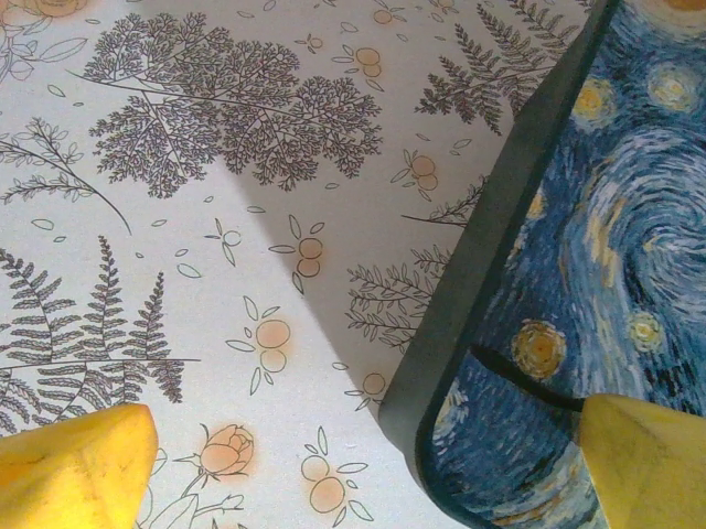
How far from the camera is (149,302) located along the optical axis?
16.4 centimetres

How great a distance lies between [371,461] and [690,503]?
0.363 ft

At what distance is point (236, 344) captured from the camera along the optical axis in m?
0.163

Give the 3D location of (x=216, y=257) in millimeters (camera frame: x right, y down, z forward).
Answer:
(-56, -3, 171)

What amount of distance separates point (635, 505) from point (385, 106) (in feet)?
0.555

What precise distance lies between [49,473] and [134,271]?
112 millimetres

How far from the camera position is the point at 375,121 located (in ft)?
0.630

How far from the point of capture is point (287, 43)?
197mm

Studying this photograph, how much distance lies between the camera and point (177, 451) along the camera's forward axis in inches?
6.00

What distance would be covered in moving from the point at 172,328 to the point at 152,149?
7.6 cm

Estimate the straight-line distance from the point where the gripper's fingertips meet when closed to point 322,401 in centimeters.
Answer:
7.1

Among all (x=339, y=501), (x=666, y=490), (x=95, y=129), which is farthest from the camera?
(x=95, y=129)

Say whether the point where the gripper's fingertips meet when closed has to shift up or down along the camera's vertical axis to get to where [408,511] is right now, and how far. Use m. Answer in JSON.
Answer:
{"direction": "down", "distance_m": 0.055}

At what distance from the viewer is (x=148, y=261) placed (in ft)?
0.550

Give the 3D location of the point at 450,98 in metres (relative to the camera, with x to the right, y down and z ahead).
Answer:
(0.044, -0.077, 0.199)

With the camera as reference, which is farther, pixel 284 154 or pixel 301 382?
pixel 284 154

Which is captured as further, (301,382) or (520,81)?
(520,81)

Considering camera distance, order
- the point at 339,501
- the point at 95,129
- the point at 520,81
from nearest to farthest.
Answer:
the point at 339,501 → the point at 95,129 → the point at 520,81

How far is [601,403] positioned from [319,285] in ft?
0.358

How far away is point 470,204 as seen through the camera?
187 millimetres

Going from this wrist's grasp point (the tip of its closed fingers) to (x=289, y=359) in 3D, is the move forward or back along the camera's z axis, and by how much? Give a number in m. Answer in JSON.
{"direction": "forward", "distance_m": 0.070}

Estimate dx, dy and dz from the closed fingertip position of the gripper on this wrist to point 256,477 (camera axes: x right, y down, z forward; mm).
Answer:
(-38, 42, 59)

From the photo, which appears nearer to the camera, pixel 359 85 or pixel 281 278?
pixel 281 278

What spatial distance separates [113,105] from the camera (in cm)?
18.2

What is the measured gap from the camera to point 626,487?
7.8 cm

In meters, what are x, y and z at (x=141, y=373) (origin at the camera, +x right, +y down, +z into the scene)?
(-0.079, 0.040, 0.158)

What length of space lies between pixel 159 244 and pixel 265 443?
87 millimetres
